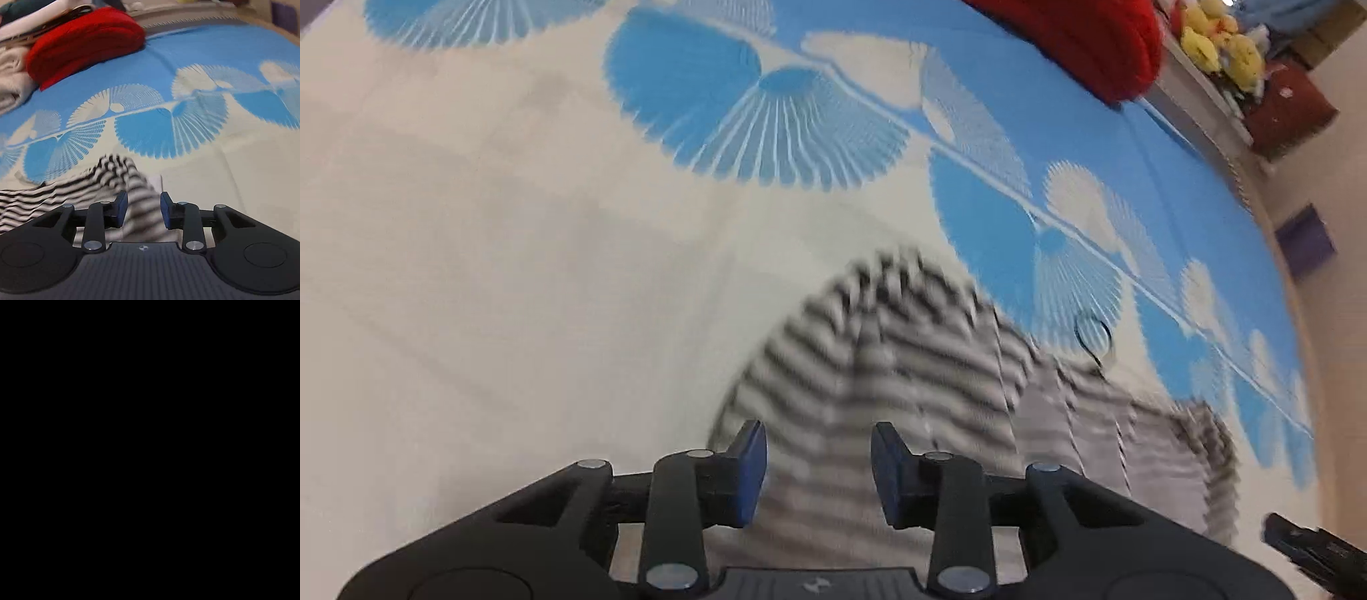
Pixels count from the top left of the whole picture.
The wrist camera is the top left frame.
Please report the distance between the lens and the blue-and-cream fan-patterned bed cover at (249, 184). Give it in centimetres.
Approx. 23 centimetres.
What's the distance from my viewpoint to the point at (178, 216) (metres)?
Approx. 0.09 metres.
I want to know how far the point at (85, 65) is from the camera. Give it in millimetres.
Approx. 694 millimetres.
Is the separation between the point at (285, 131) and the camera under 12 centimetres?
Nope.
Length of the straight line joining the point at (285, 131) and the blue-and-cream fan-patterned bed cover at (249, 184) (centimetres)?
Approx. 16 centimetres.
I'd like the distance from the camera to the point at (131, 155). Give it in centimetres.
Approx. 32 centimetres.
